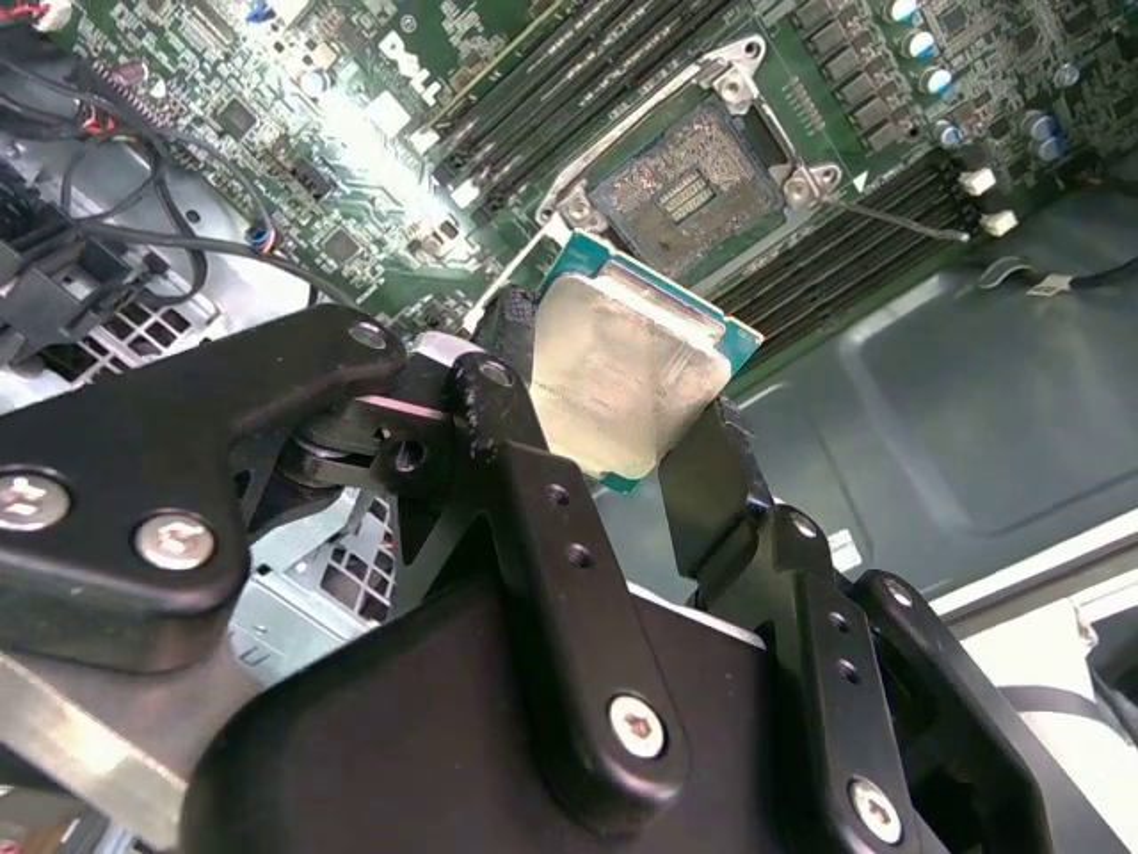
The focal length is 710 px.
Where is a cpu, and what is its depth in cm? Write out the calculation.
Location: (623, 378)
Edges: (534, 316), (696, 417)
Span in the image = √((696 - 534)² + (417 - 316)²) = 191 px
Actual span ≈ 4.0 cm
Distance = focal length × actual span / span in the image = 710 × 4.0 / 191 = 14.9 cm
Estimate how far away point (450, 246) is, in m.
0.289
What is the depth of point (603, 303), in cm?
14.0
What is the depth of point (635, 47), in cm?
24.4
